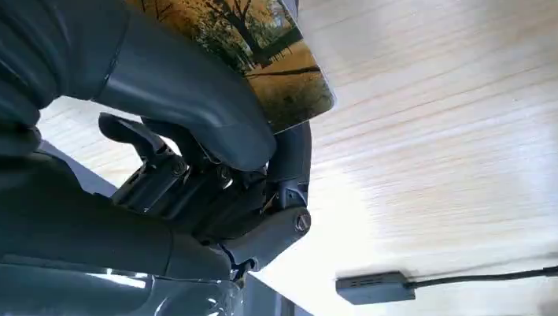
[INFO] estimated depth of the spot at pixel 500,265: 31 cm
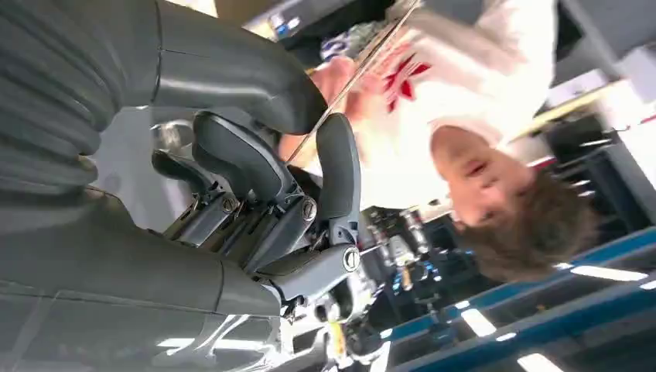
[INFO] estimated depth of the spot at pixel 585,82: 229 cm
